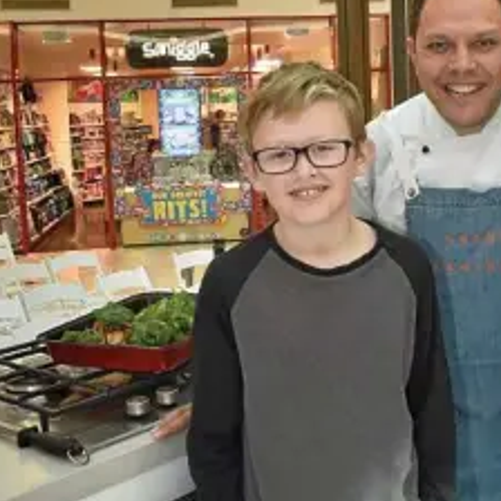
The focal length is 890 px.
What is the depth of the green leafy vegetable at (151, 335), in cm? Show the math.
Endpoints: (128, 336), (173, 332)
True size ≈ 9.0 cm
Size in pixels = √((173 − 128)² + (336 − 332)²) = 45 px
Depth = focal length × true size ÷ size in pixels = 890 × 9.0 ÷ 45 = 178.0 cm
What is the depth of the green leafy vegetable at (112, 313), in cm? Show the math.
Endpoints: (94, 317), (134, 313)
True size ≈ 8.6 cm
Size in pixels = √((134 − 94)² + (317 − 313)²) = 40 px
Depth = focal length × true size ÷ size in pixels = 890 × 8.6 ÷ 40 = 191.3 cm
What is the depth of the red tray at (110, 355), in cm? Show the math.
Endpoints: (50, 357), (191, 356)
True size ≈ 28.0 cm
Size in pixels = √((191 − 50)² + (357 − 356)²) = 141 px
Depth = focal length × true size ÷ size in pixels = 890 × 28.0 ÷ 141 = 176.7 cm
